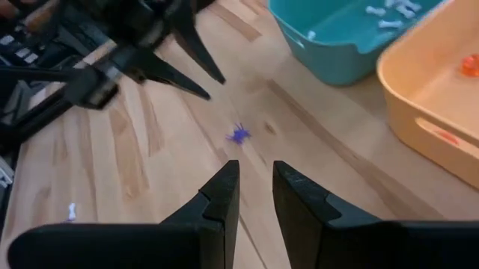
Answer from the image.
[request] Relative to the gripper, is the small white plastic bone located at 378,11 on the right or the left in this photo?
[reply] right
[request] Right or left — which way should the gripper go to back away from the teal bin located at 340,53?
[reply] left
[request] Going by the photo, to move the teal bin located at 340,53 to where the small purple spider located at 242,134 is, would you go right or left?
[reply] left
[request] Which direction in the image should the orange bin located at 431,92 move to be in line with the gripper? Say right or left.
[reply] left
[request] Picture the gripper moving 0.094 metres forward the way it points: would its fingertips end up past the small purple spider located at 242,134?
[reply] no
